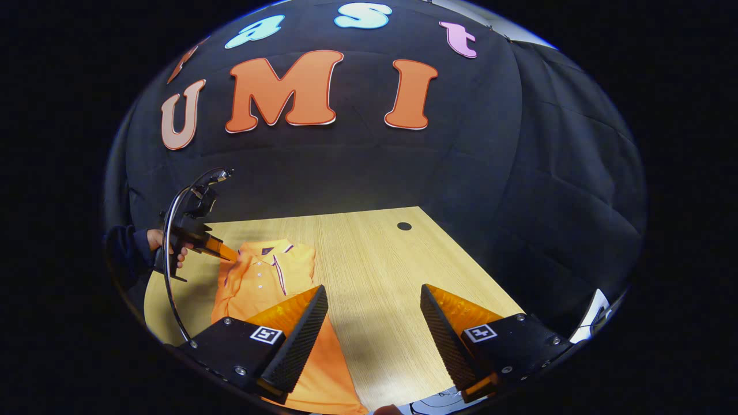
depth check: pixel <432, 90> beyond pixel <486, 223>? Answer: nope
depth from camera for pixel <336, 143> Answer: 50.8 centimetres
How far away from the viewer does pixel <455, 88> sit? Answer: 44.4 centimetres
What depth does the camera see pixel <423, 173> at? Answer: 64.7 centimetres
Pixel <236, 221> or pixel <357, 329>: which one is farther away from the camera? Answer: pixel <236, 221>
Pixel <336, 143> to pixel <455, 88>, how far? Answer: 47.0 centimetres
